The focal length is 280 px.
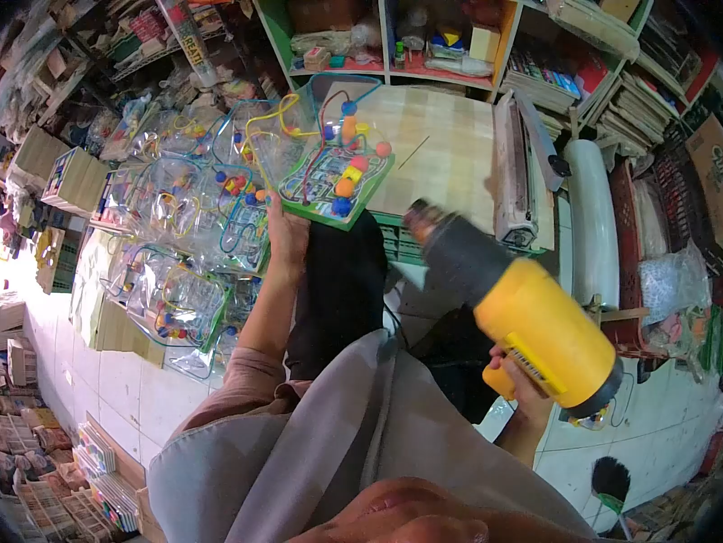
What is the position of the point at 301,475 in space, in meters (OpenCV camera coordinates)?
(-0.037, 0.130, 0.139)

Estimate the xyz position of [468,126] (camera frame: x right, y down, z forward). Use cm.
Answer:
(27.3, -36.7, 59.8)

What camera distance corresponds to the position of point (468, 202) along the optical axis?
1.826 feet

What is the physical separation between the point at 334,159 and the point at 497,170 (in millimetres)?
365

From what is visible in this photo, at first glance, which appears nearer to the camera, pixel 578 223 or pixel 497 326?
pixel 497 326

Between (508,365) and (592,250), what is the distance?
0.552 meters

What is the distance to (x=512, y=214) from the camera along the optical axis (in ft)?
1.534

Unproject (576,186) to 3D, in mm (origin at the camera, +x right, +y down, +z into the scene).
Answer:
(593, -234, 570)

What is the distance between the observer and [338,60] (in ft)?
2.027

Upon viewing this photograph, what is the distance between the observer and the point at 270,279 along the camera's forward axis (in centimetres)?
43.3

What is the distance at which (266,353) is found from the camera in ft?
1.329

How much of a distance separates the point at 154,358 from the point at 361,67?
1.292 meters

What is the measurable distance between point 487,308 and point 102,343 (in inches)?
51.77

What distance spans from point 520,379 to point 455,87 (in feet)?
2.488

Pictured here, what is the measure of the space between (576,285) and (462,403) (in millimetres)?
407

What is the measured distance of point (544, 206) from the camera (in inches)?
19.85

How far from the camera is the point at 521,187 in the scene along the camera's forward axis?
46.5 centimetres

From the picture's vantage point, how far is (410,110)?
2.045 ft

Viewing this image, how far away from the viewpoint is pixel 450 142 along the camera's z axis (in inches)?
22.94
